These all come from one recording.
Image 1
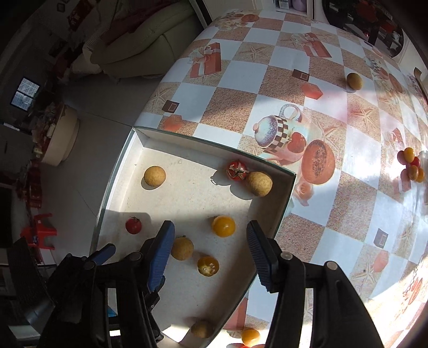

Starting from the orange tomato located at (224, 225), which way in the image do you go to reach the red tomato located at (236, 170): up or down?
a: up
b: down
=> a
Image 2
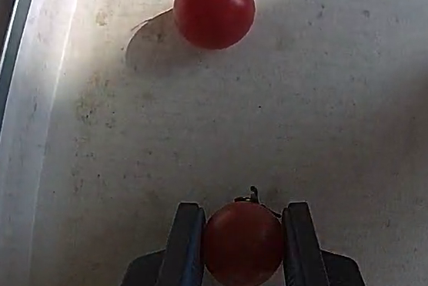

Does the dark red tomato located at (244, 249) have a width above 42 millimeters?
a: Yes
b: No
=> b
